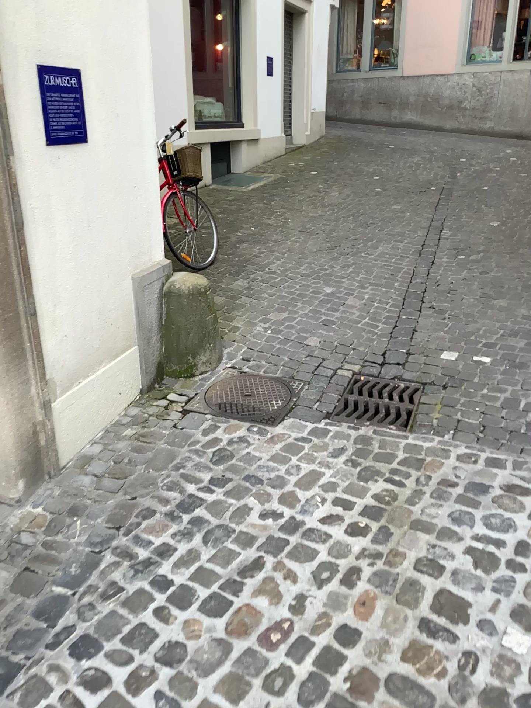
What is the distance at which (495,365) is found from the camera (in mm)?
3295

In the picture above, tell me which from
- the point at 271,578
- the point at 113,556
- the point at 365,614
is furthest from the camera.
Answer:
the point at 113,556

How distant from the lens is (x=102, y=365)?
275cm

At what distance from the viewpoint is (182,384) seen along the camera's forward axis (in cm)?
325

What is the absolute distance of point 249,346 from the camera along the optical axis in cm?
366

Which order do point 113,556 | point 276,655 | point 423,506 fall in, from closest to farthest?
point 276,655, point 113,556, point 423,506

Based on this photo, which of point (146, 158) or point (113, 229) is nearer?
point (113, 229)

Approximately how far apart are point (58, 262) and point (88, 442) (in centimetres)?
87

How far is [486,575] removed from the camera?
1.91 metres

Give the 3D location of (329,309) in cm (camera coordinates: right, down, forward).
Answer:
(46, -26, 414)

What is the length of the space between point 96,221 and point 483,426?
201 cm

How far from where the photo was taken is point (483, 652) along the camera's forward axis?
1.63 metres

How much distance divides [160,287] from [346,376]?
3.75ft

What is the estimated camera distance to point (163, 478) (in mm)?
2479

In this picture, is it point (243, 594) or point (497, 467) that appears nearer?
point (243, 594)

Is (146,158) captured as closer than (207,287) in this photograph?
Yes

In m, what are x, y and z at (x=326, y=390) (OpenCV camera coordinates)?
(0.34, 0.24, 3.18)

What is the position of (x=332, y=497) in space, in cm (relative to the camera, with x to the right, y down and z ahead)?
(27, 60, 232)

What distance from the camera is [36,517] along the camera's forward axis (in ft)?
7.44

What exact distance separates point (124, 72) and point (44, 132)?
0.70 meters

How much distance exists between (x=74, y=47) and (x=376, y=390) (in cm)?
214

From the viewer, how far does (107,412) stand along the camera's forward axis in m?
2.86

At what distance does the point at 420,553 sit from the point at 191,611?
79 centimetres
